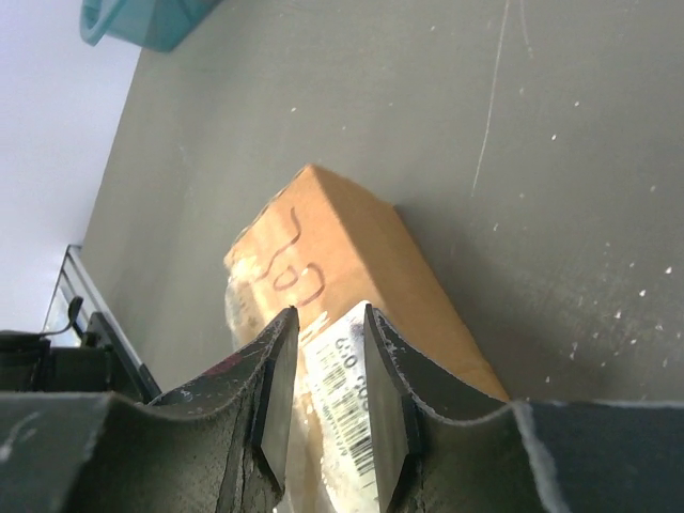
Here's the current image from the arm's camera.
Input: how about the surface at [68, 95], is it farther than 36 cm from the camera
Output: yes
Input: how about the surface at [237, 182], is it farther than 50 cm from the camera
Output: no
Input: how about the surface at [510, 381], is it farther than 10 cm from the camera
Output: yes
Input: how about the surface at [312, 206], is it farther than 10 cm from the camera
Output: yes
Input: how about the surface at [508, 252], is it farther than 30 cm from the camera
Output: no
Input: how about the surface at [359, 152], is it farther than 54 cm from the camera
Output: no
